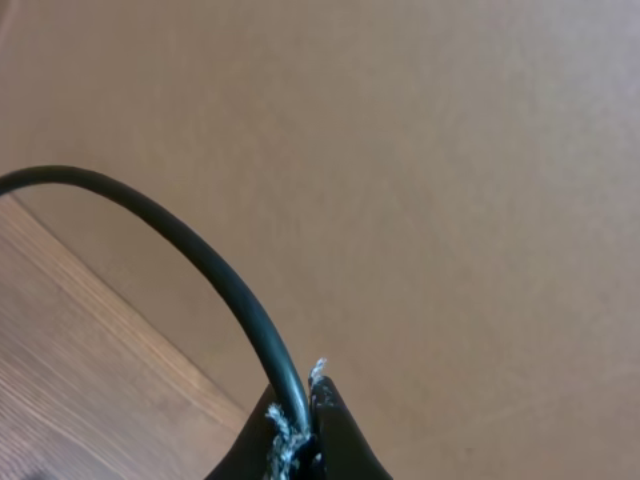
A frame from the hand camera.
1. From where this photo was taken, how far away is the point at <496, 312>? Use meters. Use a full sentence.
The point at <496, 312> has a depth from the camera of 0.430m.
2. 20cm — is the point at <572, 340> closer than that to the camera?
nope
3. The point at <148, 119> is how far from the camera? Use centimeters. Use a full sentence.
Looking through the camera, the point at <148, 119> is about 44.4cm away.
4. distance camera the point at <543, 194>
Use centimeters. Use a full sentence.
The distance from the camera to the point at <543, 194> is 36.9cm.
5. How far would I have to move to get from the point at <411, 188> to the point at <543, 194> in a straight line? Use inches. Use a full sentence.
Taking depth into account, the point at <411, 188> and the point at <543, 194> are 4.3in apart.
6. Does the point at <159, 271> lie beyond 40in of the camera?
nope
